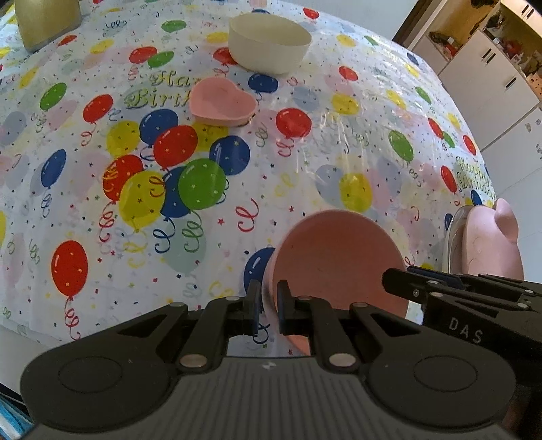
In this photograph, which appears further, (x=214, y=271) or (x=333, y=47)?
(x=333, y=47)

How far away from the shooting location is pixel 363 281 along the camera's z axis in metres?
0.183

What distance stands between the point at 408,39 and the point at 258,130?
10.873 ft

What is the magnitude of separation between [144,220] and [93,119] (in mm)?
148

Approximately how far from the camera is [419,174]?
0.306 meters

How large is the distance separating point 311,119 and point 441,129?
0.299m

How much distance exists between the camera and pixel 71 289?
163 millimetres

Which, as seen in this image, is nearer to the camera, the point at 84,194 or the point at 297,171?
the point at 84,194

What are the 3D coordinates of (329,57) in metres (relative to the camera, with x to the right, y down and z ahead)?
(0.106, -0.290, 0.359)

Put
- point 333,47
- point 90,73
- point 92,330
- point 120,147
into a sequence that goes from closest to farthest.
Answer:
1. point 92,330
2. point 120,147
3. point 90,73
4. point 333,47

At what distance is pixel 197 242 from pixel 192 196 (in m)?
0.042

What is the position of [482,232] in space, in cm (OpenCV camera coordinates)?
(30.5, 0.9, 26.6)

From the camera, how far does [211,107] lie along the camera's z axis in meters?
0.239

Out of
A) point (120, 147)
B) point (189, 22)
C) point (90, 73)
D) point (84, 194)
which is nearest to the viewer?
point (84, 194)

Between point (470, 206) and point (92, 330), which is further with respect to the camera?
point (470, 206)

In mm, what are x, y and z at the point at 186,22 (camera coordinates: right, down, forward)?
(-141, -352, 317)

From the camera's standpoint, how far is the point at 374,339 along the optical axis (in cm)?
6.8

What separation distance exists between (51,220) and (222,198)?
6.80 inches

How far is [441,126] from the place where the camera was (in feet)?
1.256

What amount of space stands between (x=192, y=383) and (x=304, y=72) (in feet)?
1.254

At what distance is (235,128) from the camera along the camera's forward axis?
0.836 ft

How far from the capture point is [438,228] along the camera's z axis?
0.282 m

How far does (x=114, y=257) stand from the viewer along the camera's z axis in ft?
0.600
